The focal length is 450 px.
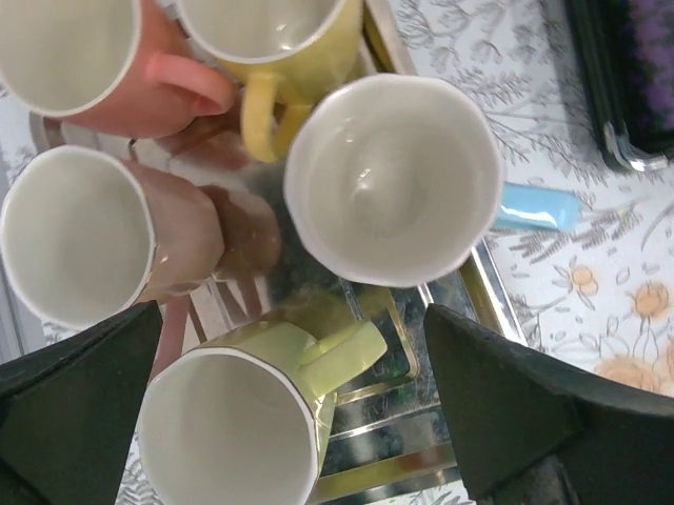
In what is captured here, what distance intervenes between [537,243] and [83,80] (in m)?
0.28

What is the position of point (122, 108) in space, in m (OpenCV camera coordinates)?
(-0.108, -0.072, 0.218)

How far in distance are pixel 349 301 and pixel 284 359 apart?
0.332ft

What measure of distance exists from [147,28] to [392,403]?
0.25 m

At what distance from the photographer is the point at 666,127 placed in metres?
0.23

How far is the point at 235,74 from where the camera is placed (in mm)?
209

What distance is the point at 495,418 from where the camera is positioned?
0.10 metres

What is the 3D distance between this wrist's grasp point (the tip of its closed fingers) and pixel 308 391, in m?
0.05

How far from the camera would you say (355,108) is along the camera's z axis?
0.604ft

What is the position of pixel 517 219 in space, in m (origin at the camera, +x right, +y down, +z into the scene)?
(0.070, -0.013, 0.184)

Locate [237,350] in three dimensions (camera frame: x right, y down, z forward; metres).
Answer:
(-0.042, 0.041, 0.186)

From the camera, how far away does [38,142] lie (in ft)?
1.02

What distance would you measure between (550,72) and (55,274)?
0.968ft

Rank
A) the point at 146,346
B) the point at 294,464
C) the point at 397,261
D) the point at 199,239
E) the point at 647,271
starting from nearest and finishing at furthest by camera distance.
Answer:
the point at 146,346, the point at 397,261, the point at 294,464, the point at 199,239, the point at 647,271

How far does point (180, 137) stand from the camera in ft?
1.00

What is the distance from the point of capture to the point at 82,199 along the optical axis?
0.22m

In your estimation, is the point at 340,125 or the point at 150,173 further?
the point at 150,173

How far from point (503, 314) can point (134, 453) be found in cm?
27.5

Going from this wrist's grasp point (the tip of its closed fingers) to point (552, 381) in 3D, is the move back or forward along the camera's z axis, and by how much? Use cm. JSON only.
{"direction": "back", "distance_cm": 6.2}

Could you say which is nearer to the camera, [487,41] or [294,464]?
[294,464]

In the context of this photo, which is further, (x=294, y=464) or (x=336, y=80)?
(x=336, y=80)

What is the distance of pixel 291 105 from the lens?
25.8cm

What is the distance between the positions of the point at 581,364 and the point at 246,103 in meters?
0.24

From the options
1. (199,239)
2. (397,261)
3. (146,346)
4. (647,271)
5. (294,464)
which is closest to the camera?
(146,346)

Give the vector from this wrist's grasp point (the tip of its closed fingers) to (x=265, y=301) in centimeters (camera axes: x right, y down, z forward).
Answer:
(-3.3, 1.2, 15.2)

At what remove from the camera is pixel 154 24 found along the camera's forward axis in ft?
0.69

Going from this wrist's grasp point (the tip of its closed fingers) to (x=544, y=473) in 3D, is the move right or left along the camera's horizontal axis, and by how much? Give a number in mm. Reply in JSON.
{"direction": "right", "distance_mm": 51}
